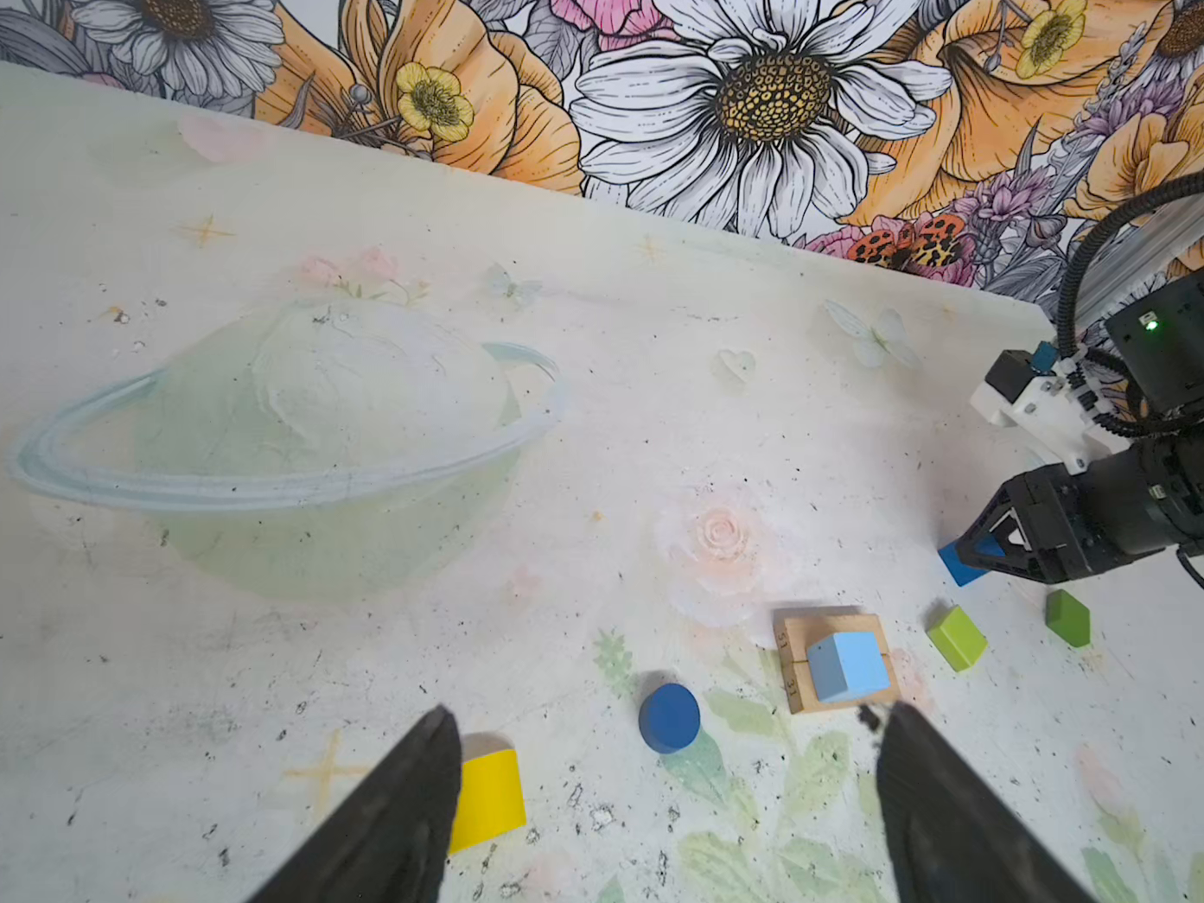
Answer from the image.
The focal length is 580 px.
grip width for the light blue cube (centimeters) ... 4.3
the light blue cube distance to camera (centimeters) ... 32.7
